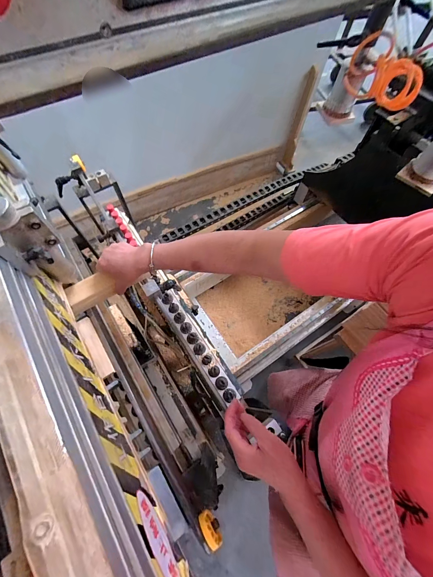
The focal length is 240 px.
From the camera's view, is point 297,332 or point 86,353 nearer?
point 86,353

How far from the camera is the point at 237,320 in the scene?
148.3 centimetres

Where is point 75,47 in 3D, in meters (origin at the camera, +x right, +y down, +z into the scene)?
(-0.102, -0.175, 0.177)

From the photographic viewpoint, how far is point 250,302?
5.062 feet

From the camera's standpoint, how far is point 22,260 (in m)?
0.332

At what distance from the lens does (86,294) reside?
0.478 metres

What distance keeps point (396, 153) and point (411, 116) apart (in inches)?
5.54

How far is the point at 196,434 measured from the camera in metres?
0.822

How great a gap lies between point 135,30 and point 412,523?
44.7cm

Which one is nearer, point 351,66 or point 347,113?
point 351,66

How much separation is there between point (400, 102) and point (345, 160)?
1.173m

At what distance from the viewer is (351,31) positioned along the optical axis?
55.0cm

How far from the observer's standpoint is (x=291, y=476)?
324 millimetres

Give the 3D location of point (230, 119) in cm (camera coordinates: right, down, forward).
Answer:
(8.8, -106.6, 153.3)

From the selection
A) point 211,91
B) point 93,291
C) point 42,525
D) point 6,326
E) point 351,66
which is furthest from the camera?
point 211,91

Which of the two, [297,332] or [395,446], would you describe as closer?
[395,446]

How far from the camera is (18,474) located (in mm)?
198

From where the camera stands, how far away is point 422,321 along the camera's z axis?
221 millimetres

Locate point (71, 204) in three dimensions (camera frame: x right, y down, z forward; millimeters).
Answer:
(-806, -465, 1354)

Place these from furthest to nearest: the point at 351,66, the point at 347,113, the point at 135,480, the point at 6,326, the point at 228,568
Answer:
1. the point at 228,568
2. the point at 347,113
3. the point at 351,66
4. the point at 135,480
5. the point at 6,326

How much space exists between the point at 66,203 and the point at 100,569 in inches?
60.41

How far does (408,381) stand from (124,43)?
14.45 inches

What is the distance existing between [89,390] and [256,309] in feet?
4.163
